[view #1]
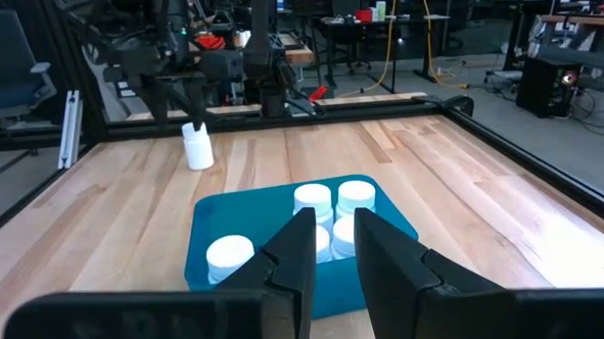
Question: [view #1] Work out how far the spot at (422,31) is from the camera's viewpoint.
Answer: around 167.4 inches

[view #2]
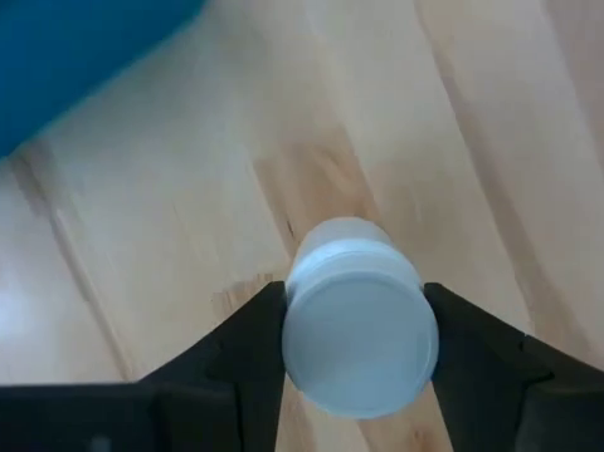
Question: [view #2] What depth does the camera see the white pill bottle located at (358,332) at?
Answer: around 3.4 inches

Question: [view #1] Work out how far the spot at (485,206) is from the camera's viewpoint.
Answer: around 16.3 inches

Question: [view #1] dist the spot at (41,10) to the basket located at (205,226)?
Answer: around 21.2 inches

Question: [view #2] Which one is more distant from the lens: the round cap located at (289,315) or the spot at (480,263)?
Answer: the spot at (480,263)

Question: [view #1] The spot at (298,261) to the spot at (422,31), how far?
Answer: around 189.9 inches

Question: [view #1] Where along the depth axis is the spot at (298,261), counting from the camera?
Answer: around 2.7 inches

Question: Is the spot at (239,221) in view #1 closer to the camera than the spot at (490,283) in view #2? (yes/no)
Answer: no

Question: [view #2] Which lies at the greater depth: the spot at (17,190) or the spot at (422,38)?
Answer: the spot at (17,190)

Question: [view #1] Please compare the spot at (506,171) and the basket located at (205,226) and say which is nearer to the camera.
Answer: the basket located at (205,226)

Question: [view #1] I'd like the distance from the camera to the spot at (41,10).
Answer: around 22.4 inches

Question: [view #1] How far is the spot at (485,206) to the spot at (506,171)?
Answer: around 4.5 inches

